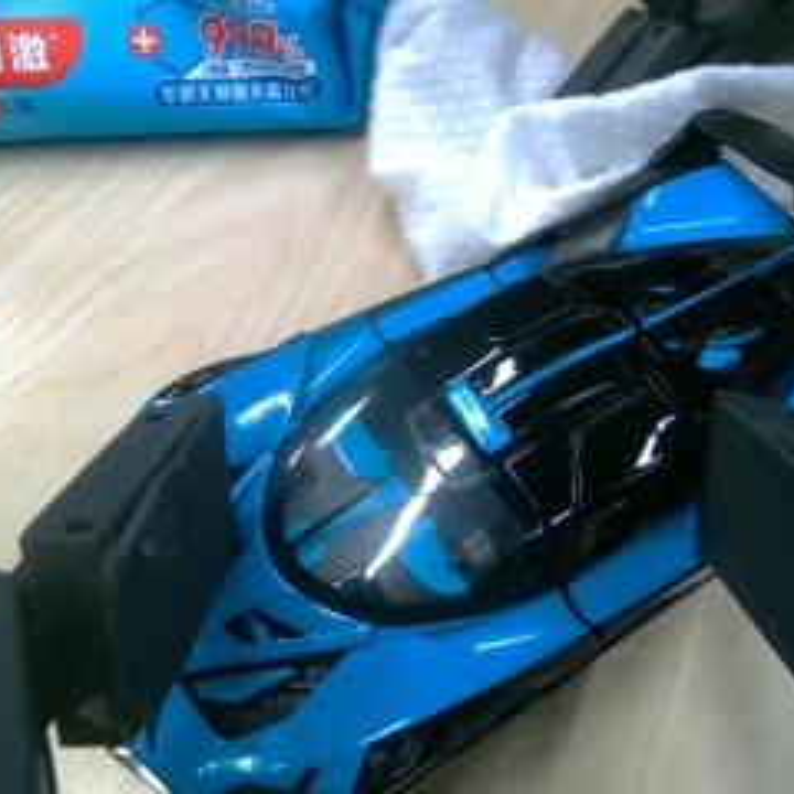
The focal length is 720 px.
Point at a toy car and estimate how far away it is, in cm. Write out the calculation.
Location: (468, 431)
Edge pixels: (414, 295), (629, 629)
Size in pixels = √((629 - 414)² + (629 - 295)²) = 397 px
Real size ≈ 6.1 cm
Depth = focal length × real size / size in pixels = 720 × 6.1 / 397 = 11.1 cm
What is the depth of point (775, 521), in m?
0.074
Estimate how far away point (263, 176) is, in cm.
17.3
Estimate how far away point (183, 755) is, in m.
0.083
